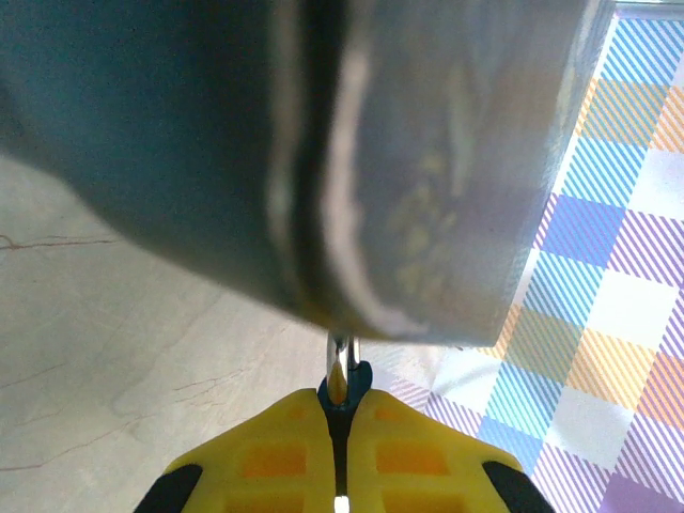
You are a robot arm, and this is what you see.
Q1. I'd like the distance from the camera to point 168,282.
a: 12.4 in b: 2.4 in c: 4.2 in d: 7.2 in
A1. c

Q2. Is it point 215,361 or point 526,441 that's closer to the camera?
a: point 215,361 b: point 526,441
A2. a

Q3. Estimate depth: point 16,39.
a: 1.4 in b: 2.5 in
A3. b

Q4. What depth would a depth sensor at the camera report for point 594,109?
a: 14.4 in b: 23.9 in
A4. b

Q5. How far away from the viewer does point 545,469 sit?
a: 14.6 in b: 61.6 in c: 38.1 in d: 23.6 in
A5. d

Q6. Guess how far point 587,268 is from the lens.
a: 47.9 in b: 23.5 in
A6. b

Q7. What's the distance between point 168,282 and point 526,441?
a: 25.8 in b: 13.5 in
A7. a

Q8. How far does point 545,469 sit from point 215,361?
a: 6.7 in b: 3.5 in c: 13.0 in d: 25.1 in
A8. d

